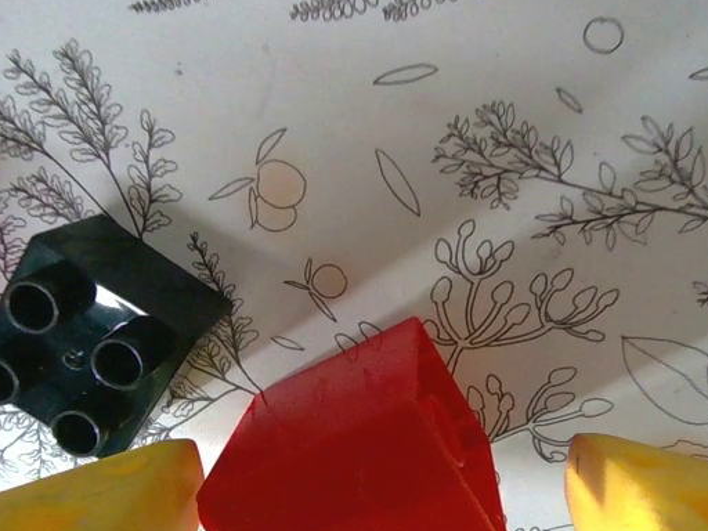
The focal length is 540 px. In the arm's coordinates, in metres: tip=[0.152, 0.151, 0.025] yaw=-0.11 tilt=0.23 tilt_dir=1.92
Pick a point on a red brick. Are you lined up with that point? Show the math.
Red brick: at (361, 473)
Spot straight below the gripper: (385, 463)
Gap right in the picture ≈ -0.002 m
Gap up in the picture ≈ 0.008 m
Picture right, in the arm's axes = (cos(yaw), sin(yaw)) = (cos(-0.11), sin(-0.11)) = (0.994, -0.110)
Picture up, in the arm's axes = (-sin(yaw), cos(yaw)) = (0.110, 0.994)
Move = gap right × picture right + gap up × picture up = -0.002 × (0.994, -0.110) + 0.008 × (0.110, 0.994) = (-0.001, 0.008) m
Target = tip + move = (0.152, 0.151) + (-0.001, 0.008) = (0.151, 0.159) m
Length of the move = √((-0.001)² + 0.008²) = 0.008 m
Lined up (within 0.02 m)? 0.008 < 0.02, so yes
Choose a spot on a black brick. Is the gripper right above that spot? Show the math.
Black brick: at (78, 335)
Spot straight below the gripper: (385, 463)
Gap right in the picture ≈ -0.053 m
Gap up in the picture ≈ 0.023 m
Picture right, in the arm's axes = (cos(yaw), sin(yaw)) = (cos(-0.11), sin(-0.11)) = (0.994, -0.110)
Picture up, in the arm's axes = (-sin(yaw), cos(yaw)) = (0.110, 0.994)
Move = gap right × picture right + gap up × picture up = -0.053 × (0.994, -0.110) + 0.023 × (0.110, 0.994) = (-0.050, 0.029) m
Target = tip + move = (0.152, 0.151) + (-0.050, 0.029) = (0.102, 0.180) m
Length of the move = √((-0.050)² + 0.029²) = 0.058 m
Lined up (within 0.02 m)? 0.058 ≥ 0.02, so no
